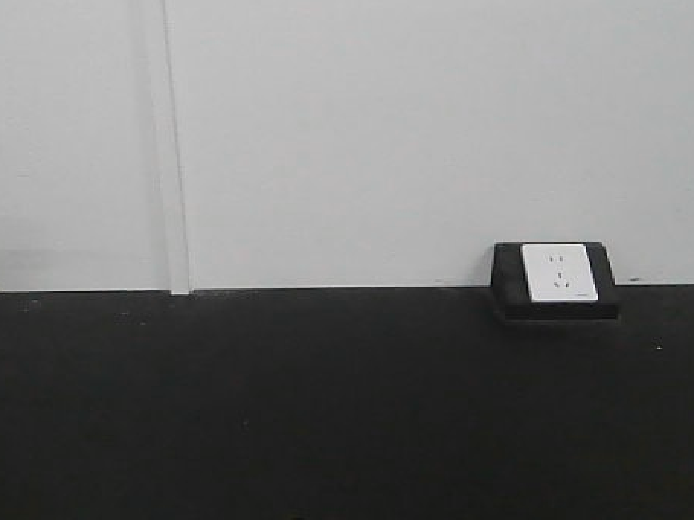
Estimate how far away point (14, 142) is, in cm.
96.9
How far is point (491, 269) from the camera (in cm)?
103.6
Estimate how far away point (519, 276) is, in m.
0.988
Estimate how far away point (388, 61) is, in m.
0.922
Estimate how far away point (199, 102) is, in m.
0.940
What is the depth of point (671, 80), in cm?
94.7
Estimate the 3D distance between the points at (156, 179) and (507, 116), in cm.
45.8
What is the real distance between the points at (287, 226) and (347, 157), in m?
0.126
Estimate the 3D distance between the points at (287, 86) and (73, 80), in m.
0.265
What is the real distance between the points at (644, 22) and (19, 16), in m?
0.756
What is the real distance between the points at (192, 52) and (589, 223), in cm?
57.3
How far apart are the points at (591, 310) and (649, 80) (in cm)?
30.1
